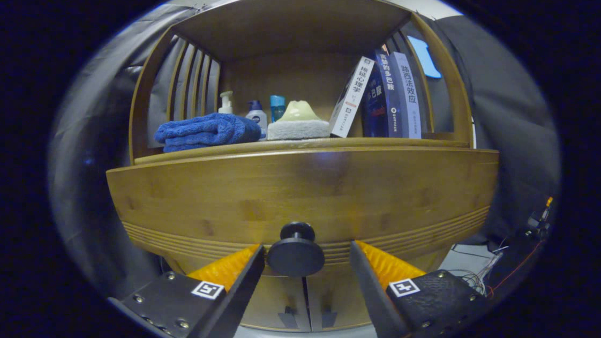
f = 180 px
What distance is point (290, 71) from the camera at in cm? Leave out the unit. 49.8
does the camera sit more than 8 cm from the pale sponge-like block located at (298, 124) yes
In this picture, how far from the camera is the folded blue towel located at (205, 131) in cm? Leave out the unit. 23.8
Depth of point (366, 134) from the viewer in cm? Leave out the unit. 46.2
